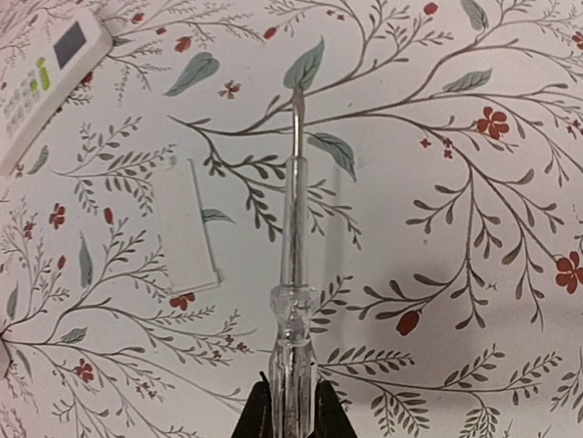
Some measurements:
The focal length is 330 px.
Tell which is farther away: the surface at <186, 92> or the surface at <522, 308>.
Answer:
When the surface at <186, 92> and the surface at <522, 308> are compared by camera distance, the farther is the surface at <186, 92>.
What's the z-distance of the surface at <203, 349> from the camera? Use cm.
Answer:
The surface at <203, 349> lies at roughly 14.2 cm from the camera.
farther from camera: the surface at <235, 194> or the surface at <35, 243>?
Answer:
Comparing the surface at <235, 194> with the surface at <35, 243>, the object at greater depth is the surface at <35, 243>.
